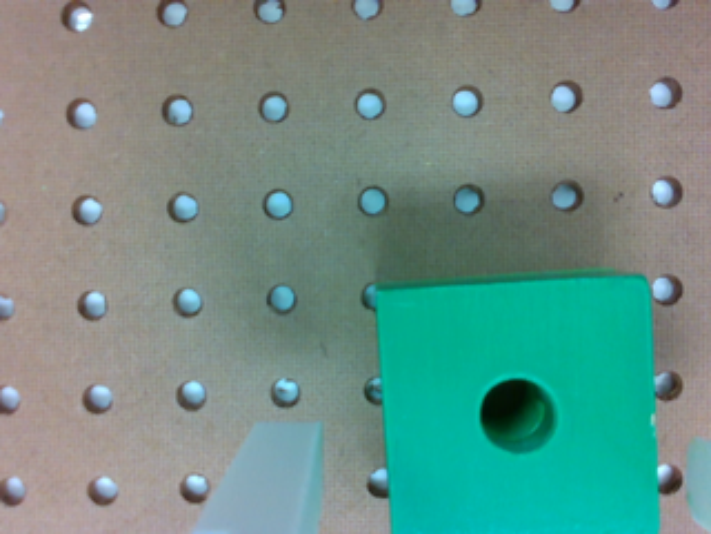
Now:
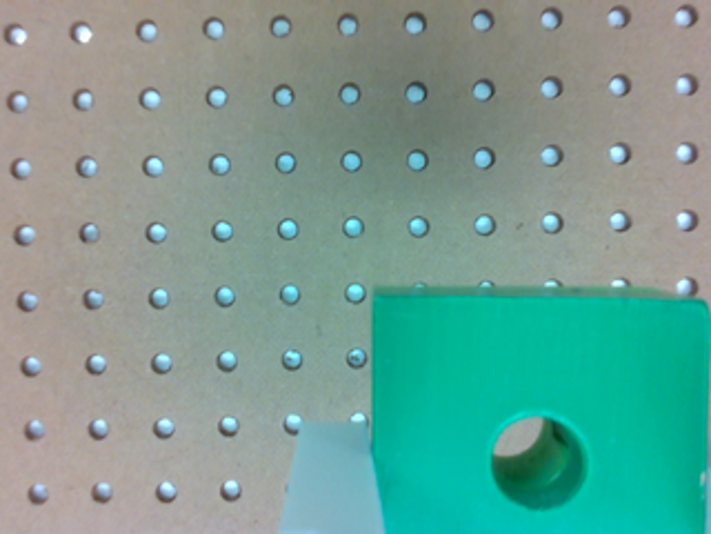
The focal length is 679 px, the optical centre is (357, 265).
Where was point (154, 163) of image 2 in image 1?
[83, 109]
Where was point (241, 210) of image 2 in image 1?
[210, 176]
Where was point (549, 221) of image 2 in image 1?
[661, 191]
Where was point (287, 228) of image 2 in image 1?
[278, 201]
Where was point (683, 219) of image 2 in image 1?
out of view
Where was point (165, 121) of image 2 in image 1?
[98, 46]
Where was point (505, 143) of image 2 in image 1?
[598, 75]
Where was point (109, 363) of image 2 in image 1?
[25, 398]
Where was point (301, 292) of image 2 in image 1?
[297, 296]
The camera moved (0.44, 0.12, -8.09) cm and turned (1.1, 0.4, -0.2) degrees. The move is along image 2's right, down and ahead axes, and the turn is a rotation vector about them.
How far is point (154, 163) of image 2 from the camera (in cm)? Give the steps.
Same point in image 1: (83, 109)
Lens distortion: small
Corrected for the turn = (83, 109) rotated by (-1.1, -0.4, 0.2) degrees = (79, 121)
Disparity in x = 79 − 154 = -75 px
Pixels from centre = 79 − 357 = -278 px
Depth = (focal length × move right − pixels from centre × move ahead) ÷ disparity = (679 × 0.44 − (-278) × (-8.09)) ÷ (-75) = (298.76 − 2249.02) ÷ (-75) = -1950.26 ÷ (-75) = 26.0 cm
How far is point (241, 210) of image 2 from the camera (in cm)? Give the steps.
Same point in image 1: (210, 176)
Lens distortion: small
Corrected for the turn = (210, 176) rotated by (-1.1, -0.4, 0.2) degrees = (206, 189)
Disparity in x = 206 − 241 = -35 px
Pixels from centre = 206 − 357 = -151 px
Depth = (focal length × move right − pixels from centre × move ahead) ÷ disparity = (679 × 0.44 − (-151) × (-8.09)) ÷ (-35) = (298.76 − 1221.59) ÷ (-35) = -922.83 ÷ (-35) = 26.4 cm
